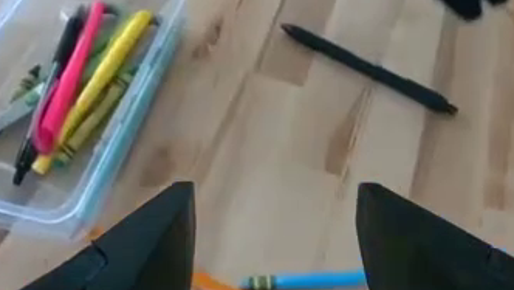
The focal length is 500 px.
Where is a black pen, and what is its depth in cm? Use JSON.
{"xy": [404, 86], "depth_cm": 35.9}
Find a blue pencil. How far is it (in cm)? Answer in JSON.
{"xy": [328, 279], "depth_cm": 27.8}
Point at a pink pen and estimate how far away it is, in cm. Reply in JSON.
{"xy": [64, 96], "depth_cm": 33.1}
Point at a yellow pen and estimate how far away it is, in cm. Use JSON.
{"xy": [143, 17], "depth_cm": 37.8}
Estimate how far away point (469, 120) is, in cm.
34.8
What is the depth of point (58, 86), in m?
0.339
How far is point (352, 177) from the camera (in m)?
0.321
